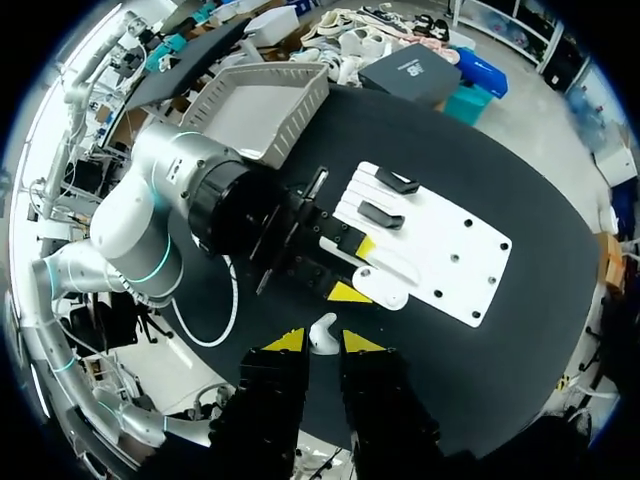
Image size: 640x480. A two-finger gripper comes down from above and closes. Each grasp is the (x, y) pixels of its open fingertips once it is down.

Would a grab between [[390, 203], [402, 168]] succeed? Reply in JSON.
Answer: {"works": true}

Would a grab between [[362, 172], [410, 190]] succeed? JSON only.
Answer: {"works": false, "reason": "finger_hits_object"}

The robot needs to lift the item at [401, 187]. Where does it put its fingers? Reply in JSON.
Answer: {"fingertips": [[390, 196], [401, 174]]}

